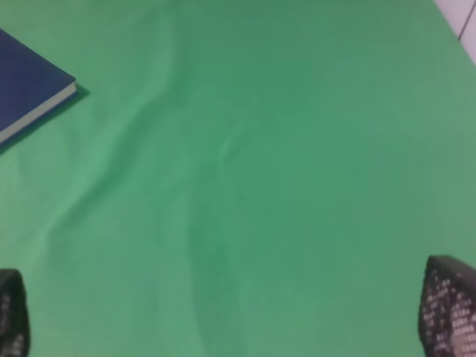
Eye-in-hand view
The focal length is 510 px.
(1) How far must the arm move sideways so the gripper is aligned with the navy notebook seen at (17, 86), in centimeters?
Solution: left 18.5
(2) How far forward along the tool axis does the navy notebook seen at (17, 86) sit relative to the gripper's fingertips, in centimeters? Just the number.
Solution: 39.2
